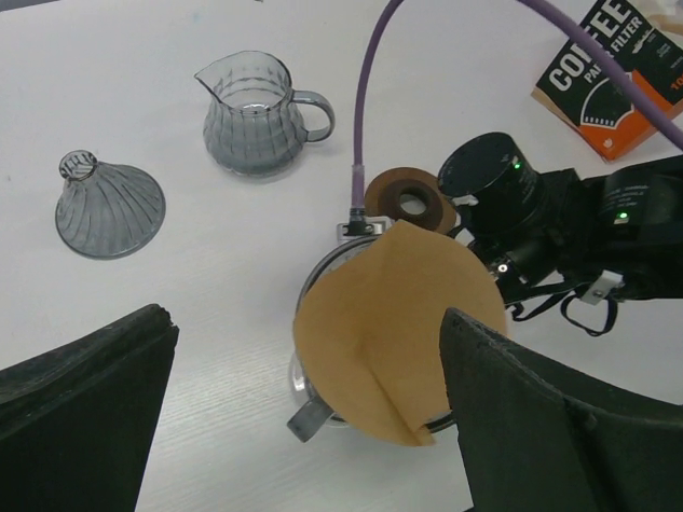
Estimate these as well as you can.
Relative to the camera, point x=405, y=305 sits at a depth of 9.0in.
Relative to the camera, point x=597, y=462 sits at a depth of 2.5in.
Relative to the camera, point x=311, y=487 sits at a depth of 15.6in.
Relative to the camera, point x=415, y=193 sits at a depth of 20.1in.
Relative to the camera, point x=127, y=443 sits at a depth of 4.4in.
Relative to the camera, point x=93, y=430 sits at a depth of 3.7in.
